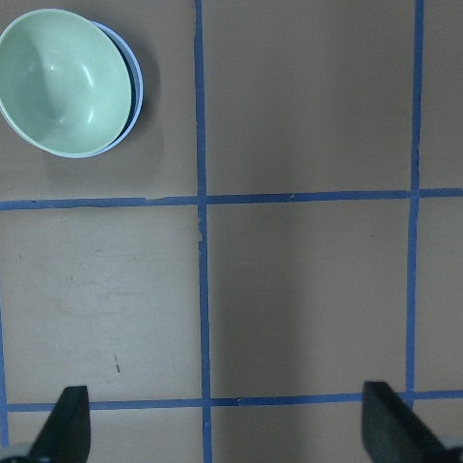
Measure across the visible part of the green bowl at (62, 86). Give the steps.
True size ~ 13.0 cm
Edge pixels: (31, 142), (91, 23)
Size in pixels = sqrt((91 - 31)**2 + (142 - 23)**2) = 133 px
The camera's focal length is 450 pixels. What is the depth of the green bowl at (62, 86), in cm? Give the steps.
Distance from the camera = focal length * true size / size in pixels = 450 * 13.0 / 133 = 44.0 cm
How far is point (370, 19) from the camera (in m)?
0.49
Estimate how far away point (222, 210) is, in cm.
50.9
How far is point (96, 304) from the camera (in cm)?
51.9
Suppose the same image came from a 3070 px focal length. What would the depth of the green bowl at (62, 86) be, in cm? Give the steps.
Distance from the camera = focal length * true size / size in pixels = 3070 * 13.0 / 133 = 300.1 cm
